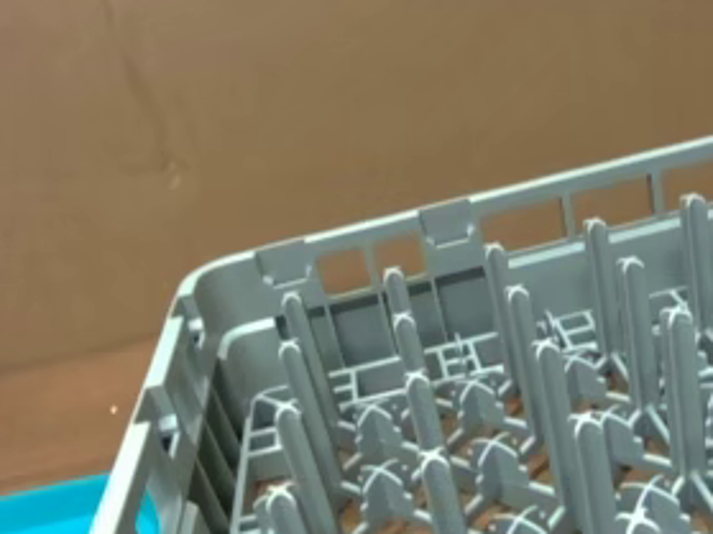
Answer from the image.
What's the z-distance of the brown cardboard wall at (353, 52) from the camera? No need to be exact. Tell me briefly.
0.56 m or so.
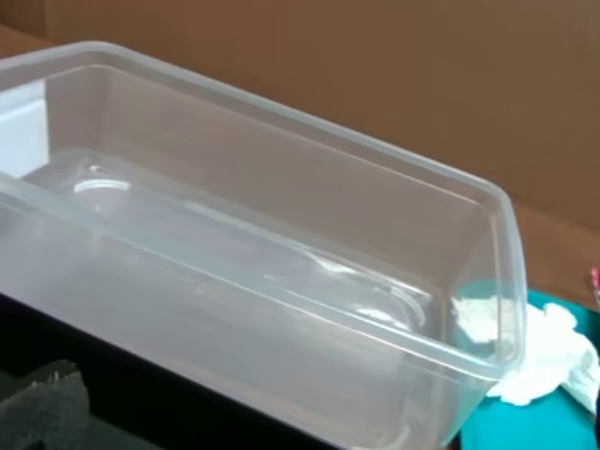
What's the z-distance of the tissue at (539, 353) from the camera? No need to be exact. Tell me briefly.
0.34 m or so.
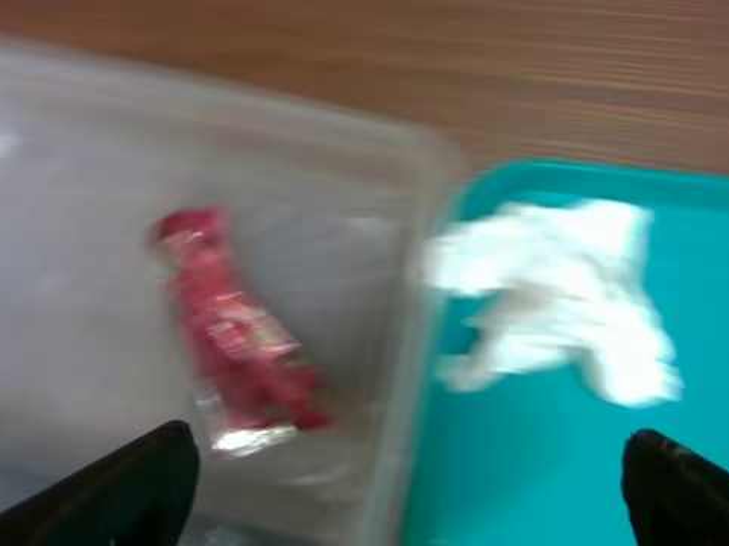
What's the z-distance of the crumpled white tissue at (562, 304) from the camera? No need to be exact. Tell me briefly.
0.23 m or so.
